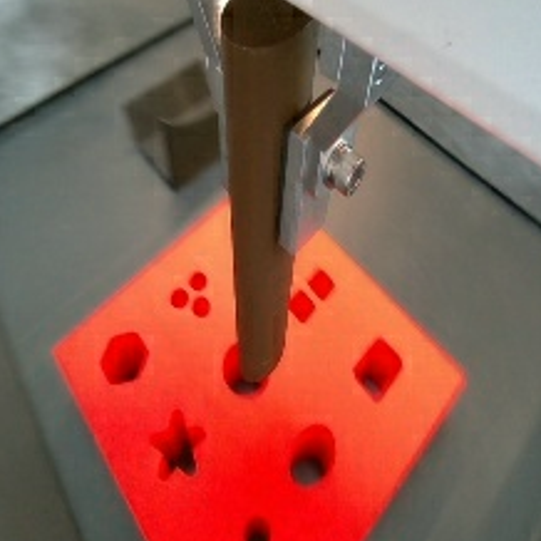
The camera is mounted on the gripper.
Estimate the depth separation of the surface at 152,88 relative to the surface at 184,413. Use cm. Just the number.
20.4
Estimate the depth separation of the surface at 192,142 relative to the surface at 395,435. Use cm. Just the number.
15.2
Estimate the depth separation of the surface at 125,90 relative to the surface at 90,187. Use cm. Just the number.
9.0
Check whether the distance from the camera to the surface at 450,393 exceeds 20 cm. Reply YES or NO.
YES.
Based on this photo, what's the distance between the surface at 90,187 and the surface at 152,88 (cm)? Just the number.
12.2
